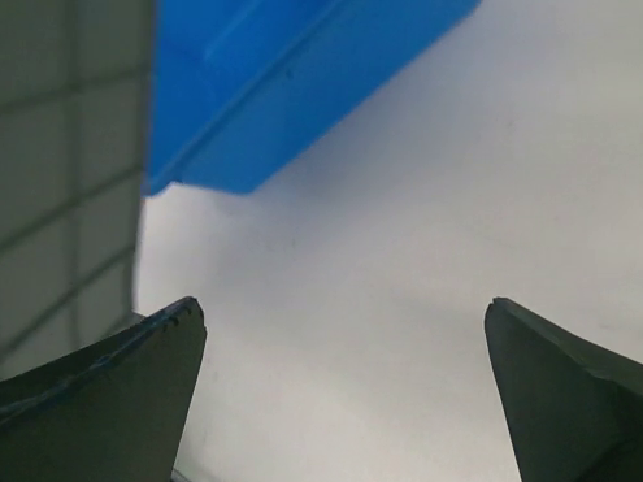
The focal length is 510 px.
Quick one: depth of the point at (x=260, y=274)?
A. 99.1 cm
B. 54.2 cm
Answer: B.
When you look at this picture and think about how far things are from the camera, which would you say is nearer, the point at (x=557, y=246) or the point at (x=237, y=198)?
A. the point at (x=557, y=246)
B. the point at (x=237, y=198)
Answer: A.
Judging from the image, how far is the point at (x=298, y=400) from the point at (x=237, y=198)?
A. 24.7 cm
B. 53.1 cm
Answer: A.
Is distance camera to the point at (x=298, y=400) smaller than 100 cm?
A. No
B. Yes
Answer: B.
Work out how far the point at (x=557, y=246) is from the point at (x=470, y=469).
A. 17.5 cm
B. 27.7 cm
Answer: A.
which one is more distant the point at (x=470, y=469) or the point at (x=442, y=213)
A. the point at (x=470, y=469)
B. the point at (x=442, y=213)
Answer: B.
